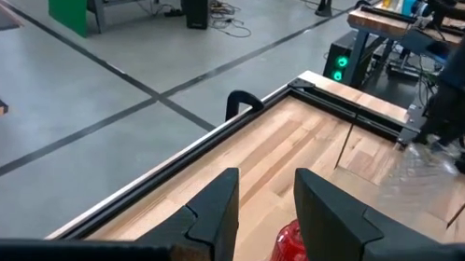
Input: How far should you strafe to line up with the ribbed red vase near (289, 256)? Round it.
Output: Right 4 centimeters.
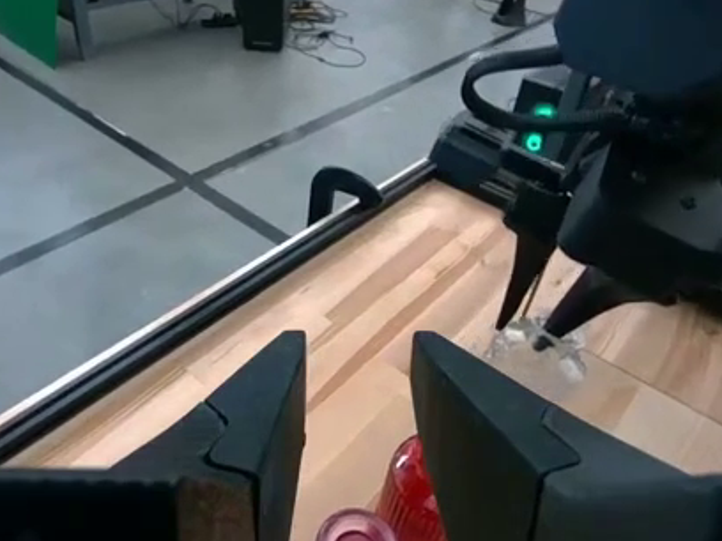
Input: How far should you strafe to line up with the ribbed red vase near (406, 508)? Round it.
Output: Right 4 centimeters.
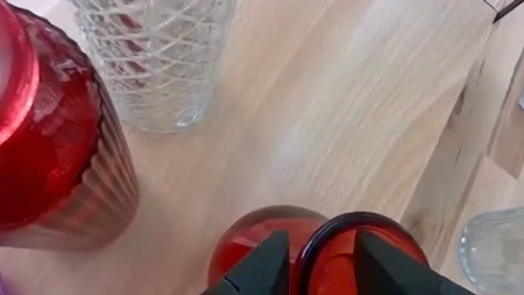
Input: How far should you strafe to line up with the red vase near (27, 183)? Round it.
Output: Left 6 centimeters.
